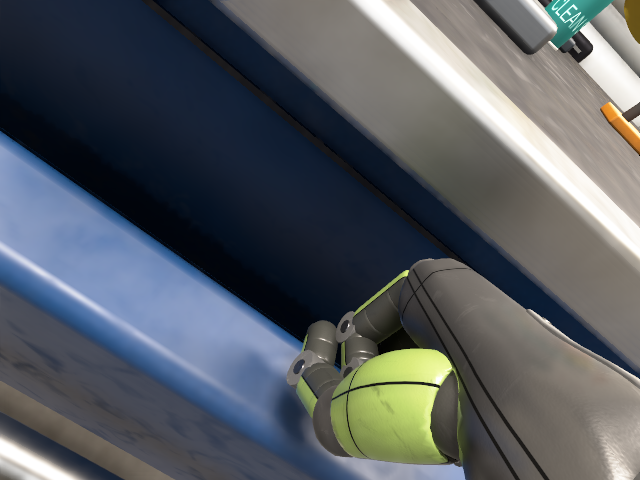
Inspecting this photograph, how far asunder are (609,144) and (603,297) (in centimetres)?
22.7

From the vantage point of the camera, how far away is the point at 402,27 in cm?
14.7

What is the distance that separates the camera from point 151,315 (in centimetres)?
16.9

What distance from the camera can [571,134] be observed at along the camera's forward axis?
0.240m

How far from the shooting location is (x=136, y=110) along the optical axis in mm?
408

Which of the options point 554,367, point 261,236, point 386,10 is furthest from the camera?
point 261,236

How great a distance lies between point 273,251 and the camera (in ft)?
1.594

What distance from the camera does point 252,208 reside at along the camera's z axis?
1.467 ft

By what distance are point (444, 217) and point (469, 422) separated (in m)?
0.312

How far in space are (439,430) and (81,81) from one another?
19.48 inches

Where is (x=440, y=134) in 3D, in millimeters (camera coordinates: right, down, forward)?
(56, -49, 166)

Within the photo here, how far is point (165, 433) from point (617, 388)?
9.32 inches

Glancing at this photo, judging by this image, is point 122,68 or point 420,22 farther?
point 122,68

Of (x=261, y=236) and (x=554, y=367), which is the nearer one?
(x=554, y=367)

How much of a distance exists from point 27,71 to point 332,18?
1.507 ft

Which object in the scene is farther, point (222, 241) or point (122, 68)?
point (222, 241)

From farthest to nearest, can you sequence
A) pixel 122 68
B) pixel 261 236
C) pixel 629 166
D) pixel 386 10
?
pixel 261 236, pixel 122 68, pixel 629 166, pixel 386 10

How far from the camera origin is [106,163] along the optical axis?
1.583ft

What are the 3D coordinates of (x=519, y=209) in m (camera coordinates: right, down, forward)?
(0.098, -0.015, 0.176)

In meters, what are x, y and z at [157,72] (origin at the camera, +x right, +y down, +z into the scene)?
(-0.167, -0.172, 0.368)

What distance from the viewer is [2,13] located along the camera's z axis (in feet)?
1.258

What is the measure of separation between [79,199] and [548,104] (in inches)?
11.81

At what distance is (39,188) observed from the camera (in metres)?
0.171
